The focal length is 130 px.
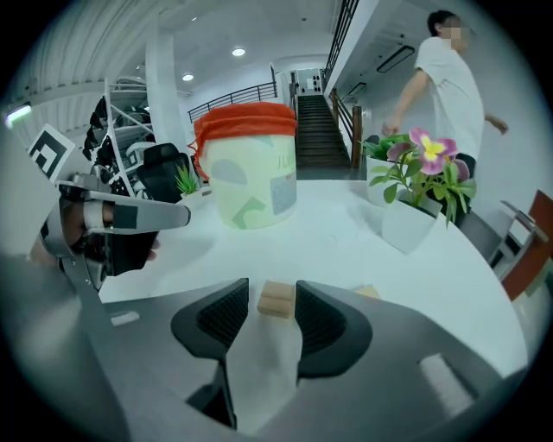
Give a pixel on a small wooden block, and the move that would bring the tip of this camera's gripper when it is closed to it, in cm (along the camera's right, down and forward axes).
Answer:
(277, 300), offset (0.9, 2.0, -0.3)

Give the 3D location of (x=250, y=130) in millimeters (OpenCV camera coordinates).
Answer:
(-31, -109, 145)

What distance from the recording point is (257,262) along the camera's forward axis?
16.0cm

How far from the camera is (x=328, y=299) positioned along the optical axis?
2.79 inches

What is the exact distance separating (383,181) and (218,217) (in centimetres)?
30.0

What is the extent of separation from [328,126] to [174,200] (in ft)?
12.655

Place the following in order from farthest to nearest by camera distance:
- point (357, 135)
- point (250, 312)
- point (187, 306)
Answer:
point (357, 135)
point (250, 312)
point (187, 306)

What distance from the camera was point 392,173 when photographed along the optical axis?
0.124 metres

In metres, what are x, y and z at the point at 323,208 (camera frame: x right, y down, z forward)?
(0.097, -0.018, 0.255)

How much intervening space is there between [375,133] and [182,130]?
13.833ft

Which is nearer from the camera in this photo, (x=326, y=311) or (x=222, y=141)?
(x=326, y=311)

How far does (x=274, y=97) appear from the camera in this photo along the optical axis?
4.229 metres

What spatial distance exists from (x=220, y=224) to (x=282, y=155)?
173 mm

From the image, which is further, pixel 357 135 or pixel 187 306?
pixel 357 135

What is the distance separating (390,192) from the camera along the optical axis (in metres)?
0.119

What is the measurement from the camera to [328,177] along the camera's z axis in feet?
6.685

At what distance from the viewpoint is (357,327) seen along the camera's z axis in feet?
0.143

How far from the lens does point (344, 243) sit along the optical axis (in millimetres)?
169
